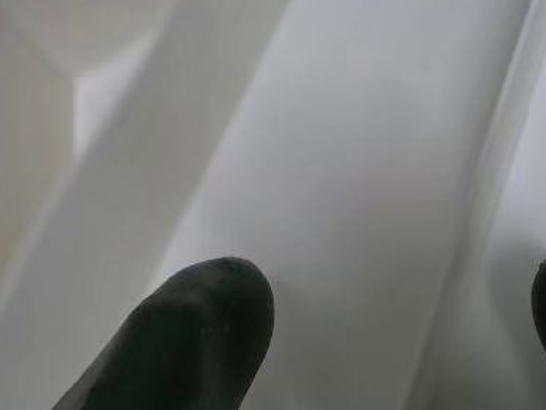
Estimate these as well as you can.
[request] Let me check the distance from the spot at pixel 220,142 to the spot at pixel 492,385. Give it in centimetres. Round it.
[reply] 8 cm
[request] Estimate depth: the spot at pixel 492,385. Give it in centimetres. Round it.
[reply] 10 cm
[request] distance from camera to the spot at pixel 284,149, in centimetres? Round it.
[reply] 14 cm
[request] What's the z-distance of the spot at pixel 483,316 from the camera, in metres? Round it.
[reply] 0.11 m
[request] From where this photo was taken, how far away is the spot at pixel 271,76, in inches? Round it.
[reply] 6 in
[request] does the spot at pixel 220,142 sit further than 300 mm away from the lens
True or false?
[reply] false
